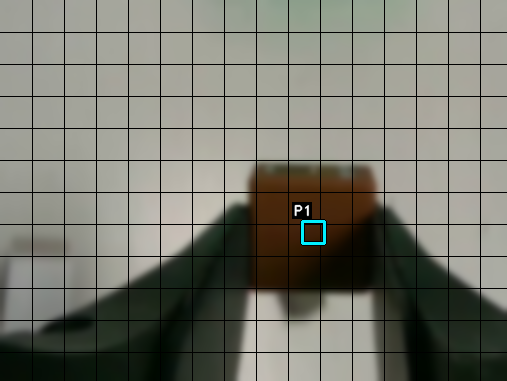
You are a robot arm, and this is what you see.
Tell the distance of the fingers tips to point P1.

1.2 cm

